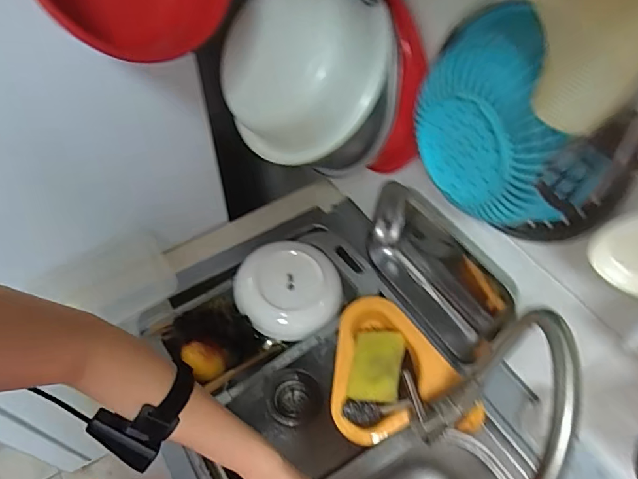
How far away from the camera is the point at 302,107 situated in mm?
605

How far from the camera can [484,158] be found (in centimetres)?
47.7

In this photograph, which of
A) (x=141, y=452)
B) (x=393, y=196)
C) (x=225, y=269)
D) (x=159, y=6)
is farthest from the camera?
(x=225, y=269)

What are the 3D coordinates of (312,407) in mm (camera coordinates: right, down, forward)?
(-17, 361, 960)

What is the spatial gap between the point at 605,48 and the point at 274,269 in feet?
1.99

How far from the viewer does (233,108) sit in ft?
2.10

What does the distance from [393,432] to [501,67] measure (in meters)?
0.53

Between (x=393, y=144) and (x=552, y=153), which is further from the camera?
(x=393, y=144)

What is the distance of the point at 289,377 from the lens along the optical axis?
38.54 inches

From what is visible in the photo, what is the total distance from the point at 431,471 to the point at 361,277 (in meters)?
0.36

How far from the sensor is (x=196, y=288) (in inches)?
32.53

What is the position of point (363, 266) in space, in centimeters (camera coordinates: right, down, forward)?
(7.8, 5.1, 84.3)

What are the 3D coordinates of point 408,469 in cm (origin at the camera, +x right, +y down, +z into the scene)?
(15.9, 41.2, 80.0)

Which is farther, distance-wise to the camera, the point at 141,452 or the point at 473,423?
the point at 473,423

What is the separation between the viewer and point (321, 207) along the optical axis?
0.98 m

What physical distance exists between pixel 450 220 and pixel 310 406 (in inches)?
20.15

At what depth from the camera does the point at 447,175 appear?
1.743 ft

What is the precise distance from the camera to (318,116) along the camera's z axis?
608 mm

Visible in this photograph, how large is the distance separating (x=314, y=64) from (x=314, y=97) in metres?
0.04

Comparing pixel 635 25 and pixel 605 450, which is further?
pixel 605 450

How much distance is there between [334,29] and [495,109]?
235mm

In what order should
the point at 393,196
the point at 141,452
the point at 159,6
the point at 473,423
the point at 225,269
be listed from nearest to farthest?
the point at 141,452 < the point at 159,6 < the point at 473,423 < the point at 393,196 < the point at 225,269

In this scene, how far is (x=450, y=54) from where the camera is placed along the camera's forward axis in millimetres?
499
